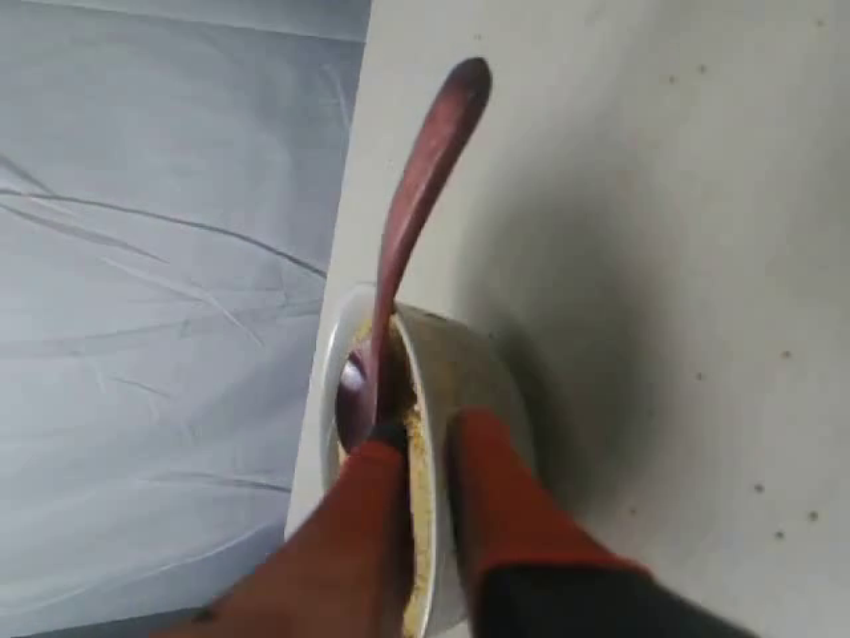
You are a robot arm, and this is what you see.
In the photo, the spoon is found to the left of the gripper.
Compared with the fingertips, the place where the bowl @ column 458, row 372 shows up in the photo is higher.
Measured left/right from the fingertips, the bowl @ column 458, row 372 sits 0.9 centimeters right.
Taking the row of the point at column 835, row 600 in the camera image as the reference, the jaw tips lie above it.
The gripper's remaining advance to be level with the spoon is 9.9 centimeters.
